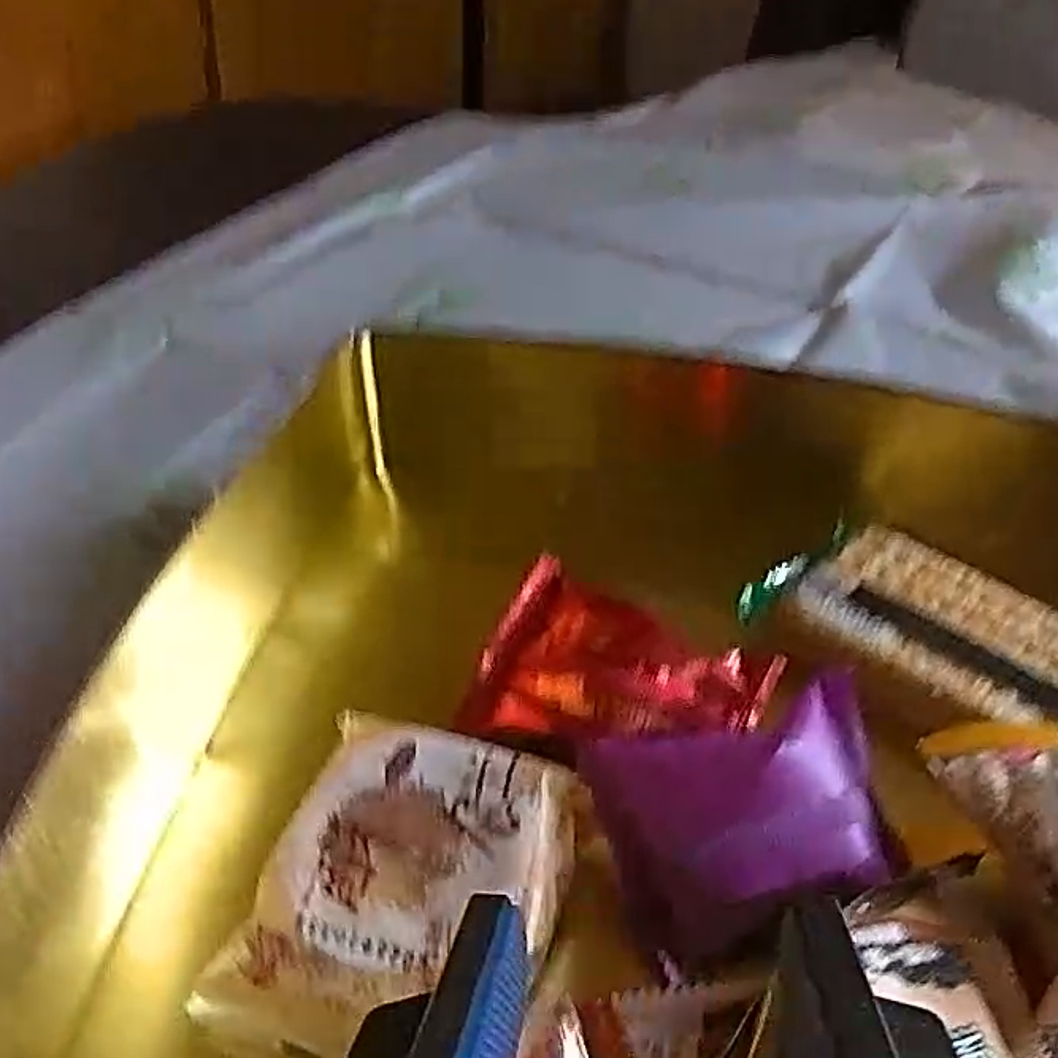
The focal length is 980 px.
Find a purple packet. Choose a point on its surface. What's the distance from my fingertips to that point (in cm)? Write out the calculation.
Where the fingertips would meet: pixel (648, 917), depth ≈ 13.1 cm
Purple packet: pixel (720, 825), depth ≈ 20.0 cm
Forward = object depth - fingertip depth = 20.0 - 13.1 = 6.9 cm
Right of the fingertips ≈ 1.5 cm
Down from the fingertips ≈ -0.1 cm
Straight-line distance = sqrt(forward^2 + right^2 + down^2) = sqrt(6.9^2 + 1.5^2 + (-0.1)^2) = 7.1 cm
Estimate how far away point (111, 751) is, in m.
0.196
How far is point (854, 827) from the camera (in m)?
0.202
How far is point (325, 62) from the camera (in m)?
0.826
